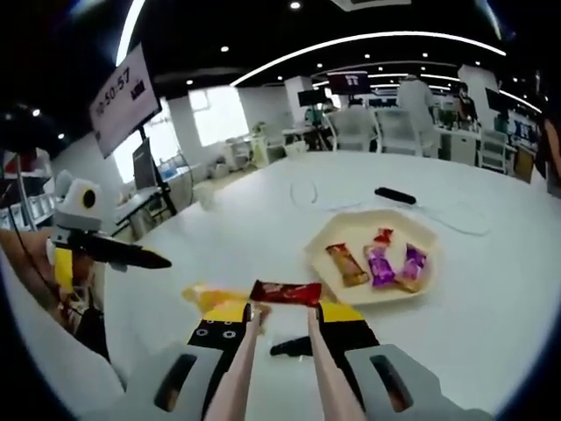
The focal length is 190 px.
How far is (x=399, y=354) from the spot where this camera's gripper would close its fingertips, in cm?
8.8

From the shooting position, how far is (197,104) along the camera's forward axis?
3.838m

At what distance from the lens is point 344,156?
843mm

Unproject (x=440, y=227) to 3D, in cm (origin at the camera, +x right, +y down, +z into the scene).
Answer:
(30.8, 2.0, 26.8)

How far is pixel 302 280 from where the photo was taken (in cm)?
26.4

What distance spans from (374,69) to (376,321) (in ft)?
20.405

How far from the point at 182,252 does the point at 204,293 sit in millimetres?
199

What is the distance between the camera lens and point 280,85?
524.9 centimetres

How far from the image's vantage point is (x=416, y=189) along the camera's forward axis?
1.359 ft

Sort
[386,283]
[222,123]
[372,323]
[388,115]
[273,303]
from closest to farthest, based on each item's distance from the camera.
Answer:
1. [372,323]
2. [386,283]
3. [273,303]
4. [388,115]
5. [222,123]

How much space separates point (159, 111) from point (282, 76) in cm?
594.7

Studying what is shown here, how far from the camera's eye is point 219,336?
6.1 centimetres

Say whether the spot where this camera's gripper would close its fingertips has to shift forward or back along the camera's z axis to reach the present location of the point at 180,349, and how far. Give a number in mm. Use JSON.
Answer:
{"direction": "back", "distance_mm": 80}

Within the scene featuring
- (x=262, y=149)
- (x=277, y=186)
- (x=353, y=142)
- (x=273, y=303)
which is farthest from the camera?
(x=262, y=149)

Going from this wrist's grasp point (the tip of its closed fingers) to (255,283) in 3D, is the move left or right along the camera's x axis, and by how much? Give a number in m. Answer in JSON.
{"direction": "left", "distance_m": 0.053}

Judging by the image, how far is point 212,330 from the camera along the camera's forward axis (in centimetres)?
6.5

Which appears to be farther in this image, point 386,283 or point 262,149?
point 262,149

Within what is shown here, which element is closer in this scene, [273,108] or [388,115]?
[388,115]

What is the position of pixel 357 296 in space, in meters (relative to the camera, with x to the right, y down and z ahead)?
(0.095, 0.101, 0.211)

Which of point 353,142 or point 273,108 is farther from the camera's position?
point 273,108

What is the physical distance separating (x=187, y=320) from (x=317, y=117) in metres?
4.061

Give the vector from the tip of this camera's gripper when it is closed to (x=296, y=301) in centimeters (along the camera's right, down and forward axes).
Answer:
(0.6, 5.5, 9.9)

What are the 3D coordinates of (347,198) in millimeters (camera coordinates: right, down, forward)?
(163, -48, 452)

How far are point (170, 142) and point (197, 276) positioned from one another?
4625 mm

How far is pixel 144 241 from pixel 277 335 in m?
0.573

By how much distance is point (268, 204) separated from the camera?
525 millimetres

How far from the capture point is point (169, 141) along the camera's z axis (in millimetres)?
3610
